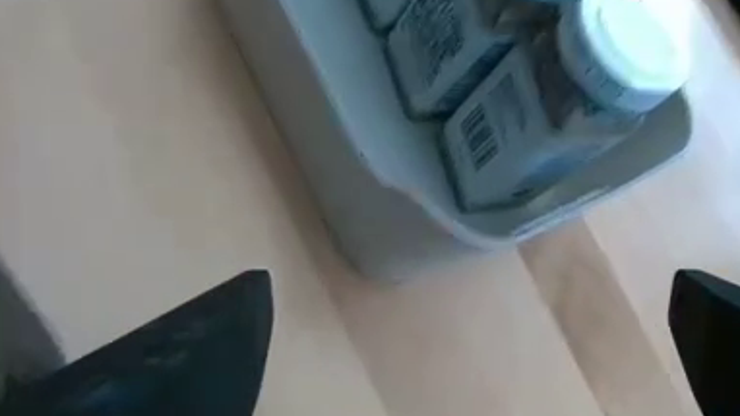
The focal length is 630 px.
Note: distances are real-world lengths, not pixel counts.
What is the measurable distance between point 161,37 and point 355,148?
4.22 inches

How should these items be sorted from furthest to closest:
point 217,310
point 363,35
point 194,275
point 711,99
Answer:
point 711,99
point 363,35
point 194,275
point 217,310

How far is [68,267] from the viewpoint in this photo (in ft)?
0.722

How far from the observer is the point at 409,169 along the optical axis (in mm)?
280

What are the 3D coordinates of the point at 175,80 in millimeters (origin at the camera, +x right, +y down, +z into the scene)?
(-77, -51, 258)

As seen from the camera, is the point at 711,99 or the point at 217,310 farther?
the point at 711,99

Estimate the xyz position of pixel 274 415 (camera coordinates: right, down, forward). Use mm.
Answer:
(-33, 73, 226)

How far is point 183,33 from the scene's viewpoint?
0.874ft

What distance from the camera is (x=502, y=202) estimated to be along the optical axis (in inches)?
10.66

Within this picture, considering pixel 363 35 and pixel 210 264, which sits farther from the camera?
pixel 363 35

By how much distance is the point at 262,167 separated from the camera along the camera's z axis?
258 millimetres

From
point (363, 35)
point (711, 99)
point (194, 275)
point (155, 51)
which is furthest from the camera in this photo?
point (711, 99)

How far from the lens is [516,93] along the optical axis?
226 millimetres

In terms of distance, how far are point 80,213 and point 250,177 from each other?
0.062 meters

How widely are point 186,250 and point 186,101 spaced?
62 mm

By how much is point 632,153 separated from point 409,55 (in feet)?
0.344

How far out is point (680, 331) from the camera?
0.358ft

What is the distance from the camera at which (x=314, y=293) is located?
24.6cm

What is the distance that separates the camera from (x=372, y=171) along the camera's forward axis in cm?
20.6

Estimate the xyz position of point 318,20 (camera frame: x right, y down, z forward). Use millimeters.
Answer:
(-23, -86, 291)

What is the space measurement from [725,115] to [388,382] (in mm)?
286

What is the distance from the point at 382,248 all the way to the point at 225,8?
0.123m

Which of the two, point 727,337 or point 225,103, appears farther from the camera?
point 225,103
